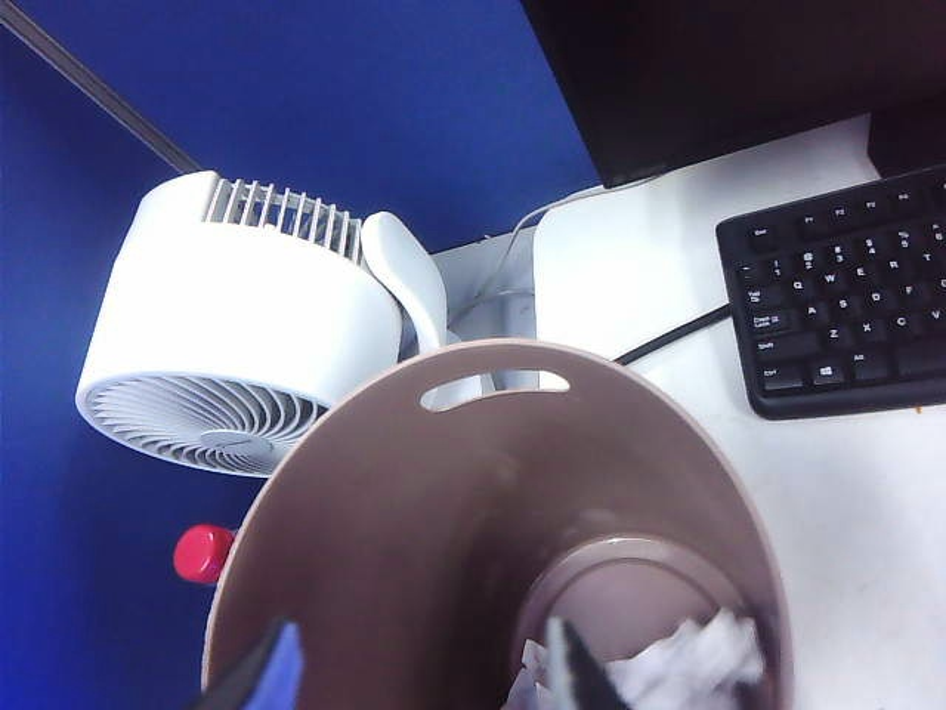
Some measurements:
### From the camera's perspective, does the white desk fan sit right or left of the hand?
left

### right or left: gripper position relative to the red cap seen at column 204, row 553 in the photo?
right

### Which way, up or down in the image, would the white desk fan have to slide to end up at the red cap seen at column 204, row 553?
down

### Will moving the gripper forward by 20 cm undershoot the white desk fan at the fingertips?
yes

